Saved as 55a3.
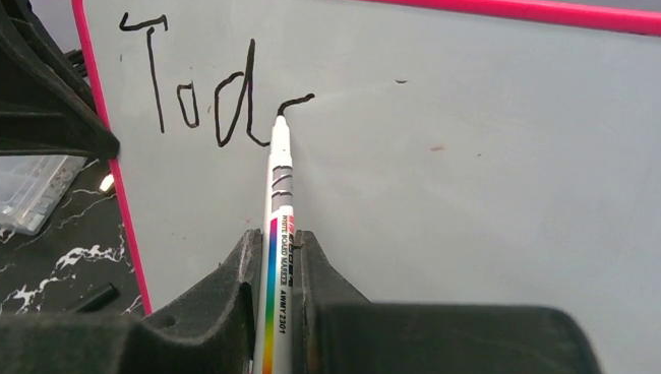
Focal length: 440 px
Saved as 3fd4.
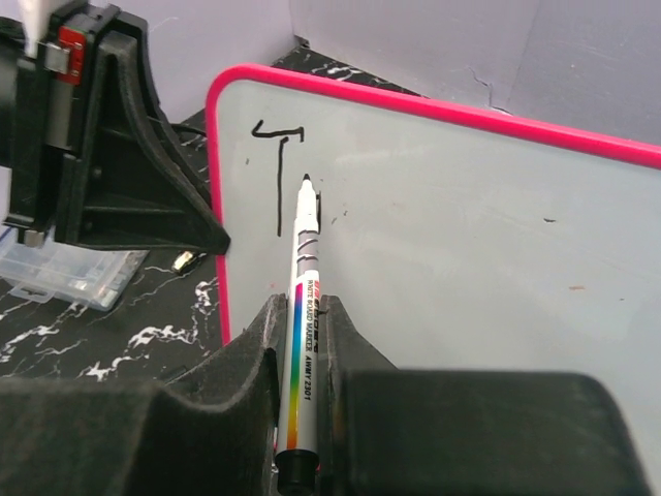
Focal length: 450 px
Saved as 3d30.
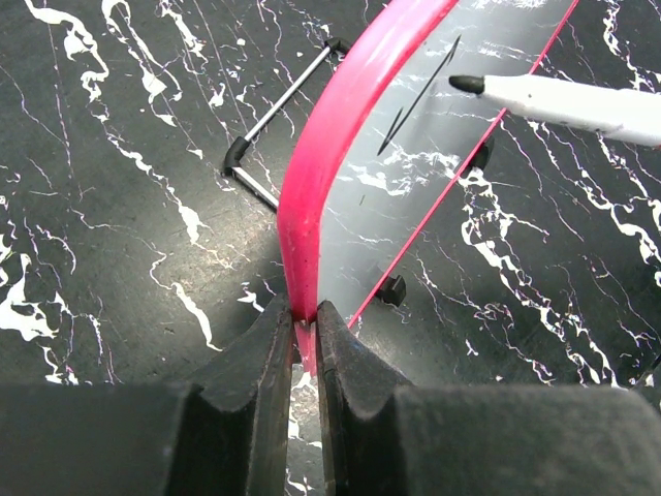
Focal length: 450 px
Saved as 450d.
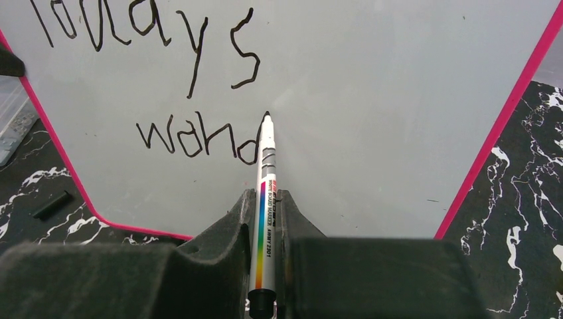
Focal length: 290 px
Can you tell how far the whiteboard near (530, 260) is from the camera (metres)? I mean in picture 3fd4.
It's 0.193 m away.
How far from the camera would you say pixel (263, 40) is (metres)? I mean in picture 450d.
Around 0.173 m.
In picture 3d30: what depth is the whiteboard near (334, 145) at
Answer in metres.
It's roughly 0.065 m from the lens.
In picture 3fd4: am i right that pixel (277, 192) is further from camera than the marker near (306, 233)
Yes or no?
yes
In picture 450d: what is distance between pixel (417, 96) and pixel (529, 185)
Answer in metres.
Best guess: 0.293 m.
